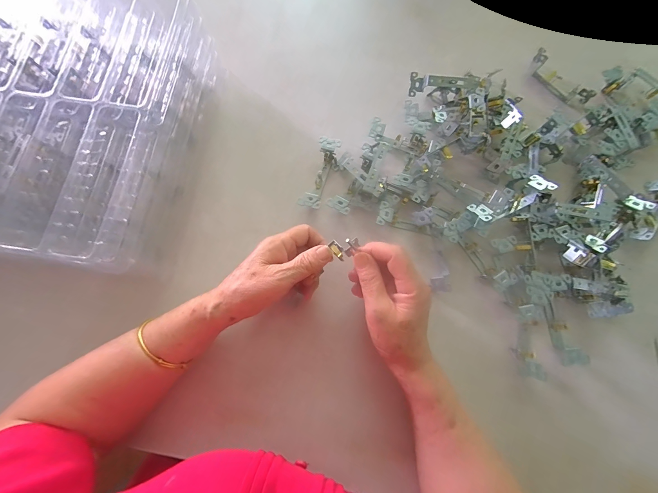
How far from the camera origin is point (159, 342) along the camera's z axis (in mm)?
278

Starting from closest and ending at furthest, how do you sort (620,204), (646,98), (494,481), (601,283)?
(494,481) < (601,283) < (620,204) < (646,98)

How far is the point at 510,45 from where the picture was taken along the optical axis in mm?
449

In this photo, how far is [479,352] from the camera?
1.145ft

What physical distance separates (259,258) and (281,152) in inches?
8.04

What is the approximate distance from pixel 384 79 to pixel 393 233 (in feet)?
0.826

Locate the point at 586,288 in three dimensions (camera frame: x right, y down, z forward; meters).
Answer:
(0.318, 0.051, 0.343)

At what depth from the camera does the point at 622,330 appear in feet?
1.164

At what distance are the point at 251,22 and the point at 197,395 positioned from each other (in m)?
0.568

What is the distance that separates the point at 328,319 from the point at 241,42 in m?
0.457

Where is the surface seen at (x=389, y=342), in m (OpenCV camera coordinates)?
(0.060, 0.095, 0.275)

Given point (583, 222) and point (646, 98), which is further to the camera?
point (646, 98)

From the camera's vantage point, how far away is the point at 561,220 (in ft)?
1.181

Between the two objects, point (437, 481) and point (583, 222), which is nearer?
point (437, 481)

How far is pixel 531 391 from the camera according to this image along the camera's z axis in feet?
1.074

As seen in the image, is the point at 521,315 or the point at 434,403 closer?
the point at 434,403

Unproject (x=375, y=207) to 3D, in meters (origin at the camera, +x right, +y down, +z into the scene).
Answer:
(0.064, -0.054, 0.383)

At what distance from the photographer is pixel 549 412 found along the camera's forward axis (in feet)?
1.067

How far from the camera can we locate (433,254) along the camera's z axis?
372 mm

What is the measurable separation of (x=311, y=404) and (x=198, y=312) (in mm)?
173

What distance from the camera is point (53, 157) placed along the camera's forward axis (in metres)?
0.323

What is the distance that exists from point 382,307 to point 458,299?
0.149m

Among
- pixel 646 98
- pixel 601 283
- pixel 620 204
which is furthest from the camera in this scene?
pixel 646 98
